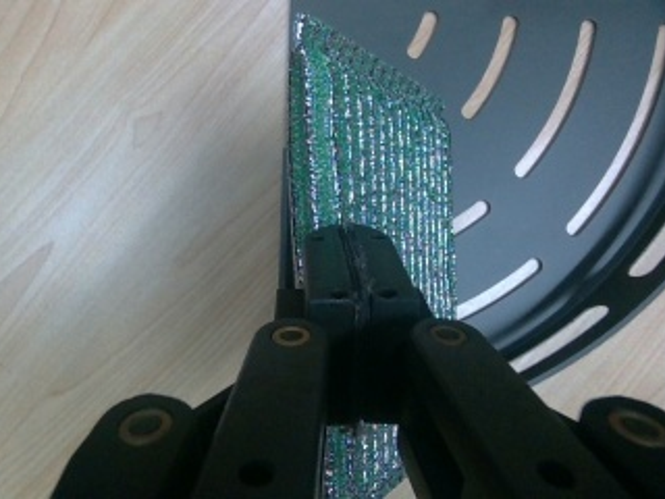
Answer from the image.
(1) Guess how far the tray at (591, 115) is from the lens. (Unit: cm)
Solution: About 23.6 cm.
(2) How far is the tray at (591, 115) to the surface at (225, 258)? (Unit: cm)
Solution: About 19.8 cm, straight-line.
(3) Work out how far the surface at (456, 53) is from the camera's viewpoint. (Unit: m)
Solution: Close to 0.229 m.
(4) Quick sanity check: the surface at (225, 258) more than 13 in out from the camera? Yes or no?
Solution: No.
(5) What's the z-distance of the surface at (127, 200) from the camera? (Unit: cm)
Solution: It's about 21.6 cm away.
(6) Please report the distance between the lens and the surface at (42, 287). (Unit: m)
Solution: About 0.213 m.
